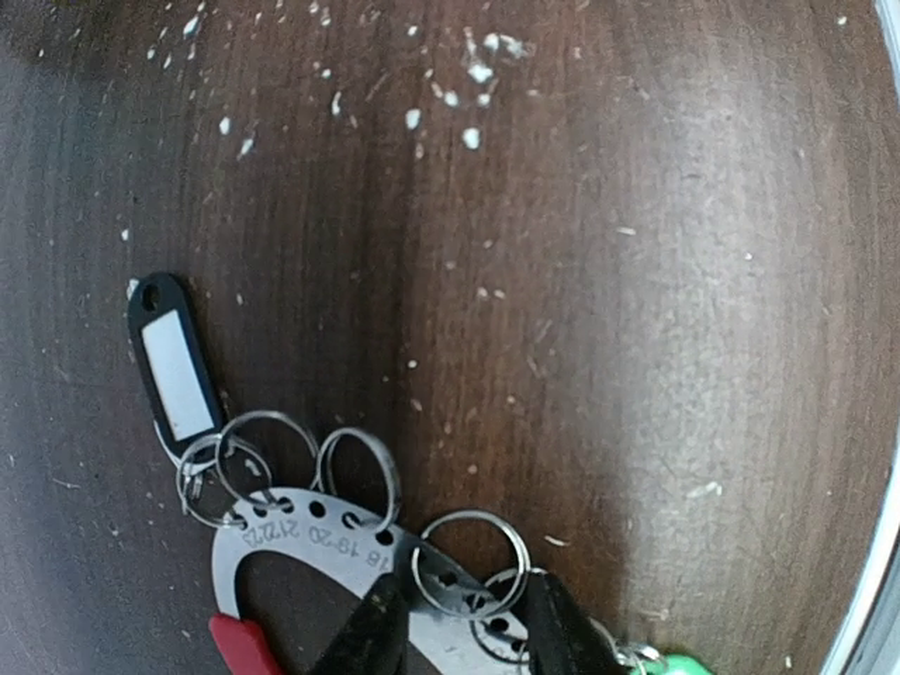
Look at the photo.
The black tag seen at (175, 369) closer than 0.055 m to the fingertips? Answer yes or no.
No.

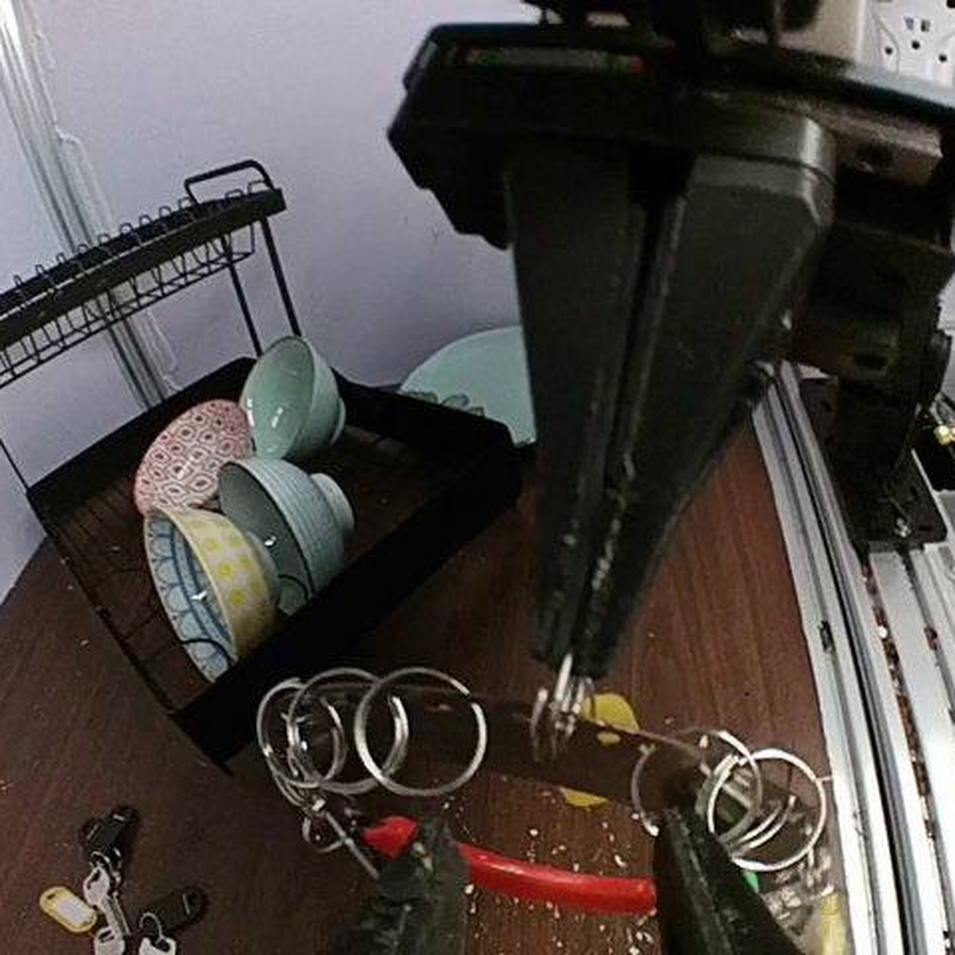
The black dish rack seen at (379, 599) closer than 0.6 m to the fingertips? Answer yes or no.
Yes.

